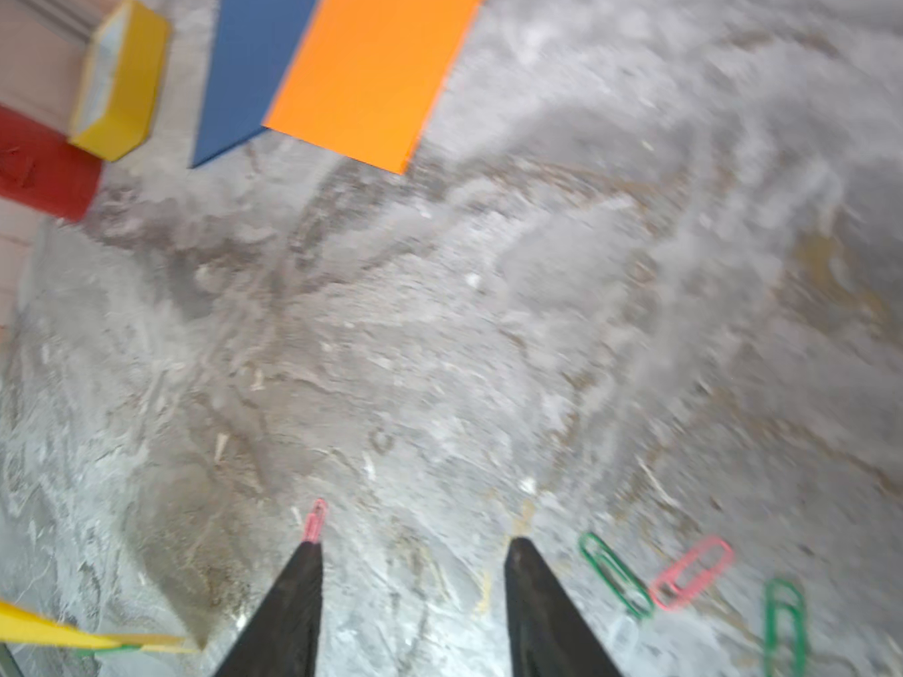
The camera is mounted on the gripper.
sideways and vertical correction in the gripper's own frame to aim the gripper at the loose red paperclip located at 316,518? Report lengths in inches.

2.2 to the left / 4.3 down

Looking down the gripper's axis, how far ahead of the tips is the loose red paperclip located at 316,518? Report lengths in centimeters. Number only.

10.3

